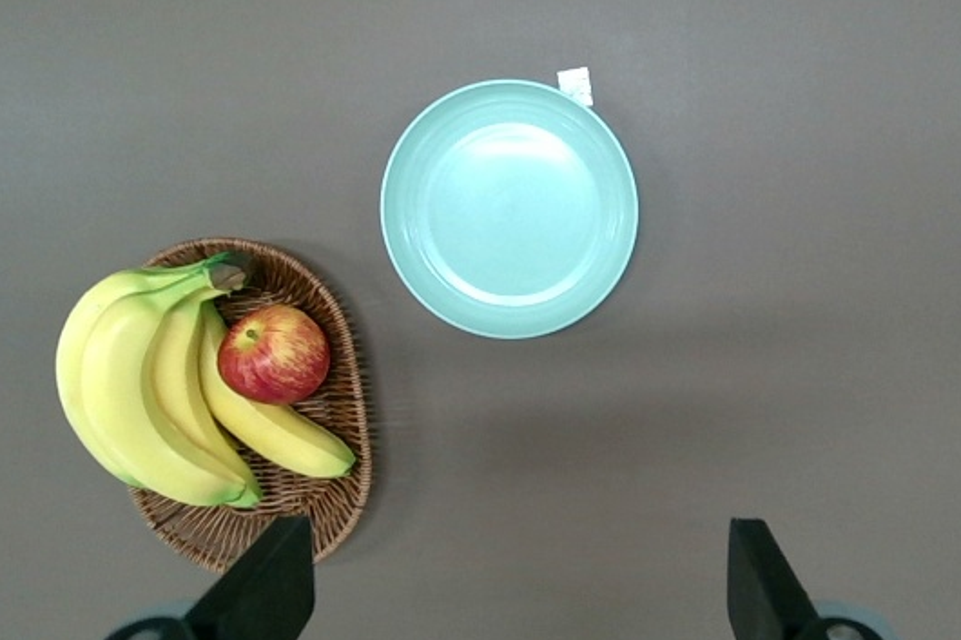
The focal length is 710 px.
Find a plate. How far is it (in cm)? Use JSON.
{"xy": [510, 207], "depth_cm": 55.6}
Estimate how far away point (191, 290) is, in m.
0.49
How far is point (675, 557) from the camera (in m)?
0.59
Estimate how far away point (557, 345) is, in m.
0.57
